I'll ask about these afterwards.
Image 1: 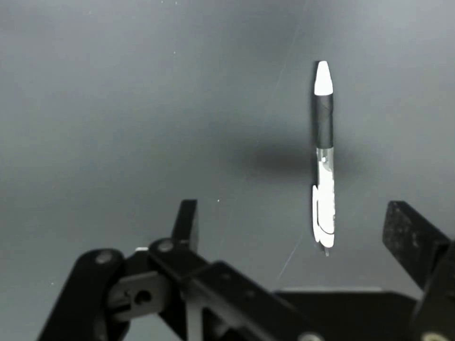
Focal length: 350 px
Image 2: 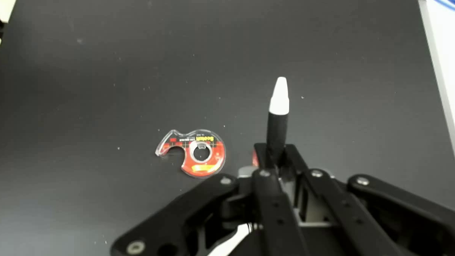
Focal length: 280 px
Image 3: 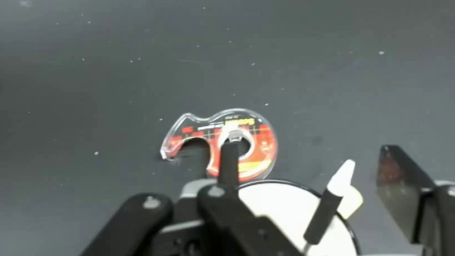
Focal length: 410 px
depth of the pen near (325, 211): 8.1 inches.
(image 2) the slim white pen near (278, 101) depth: 5.9 inches.
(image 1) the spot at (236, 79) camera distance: 8.7 inches.
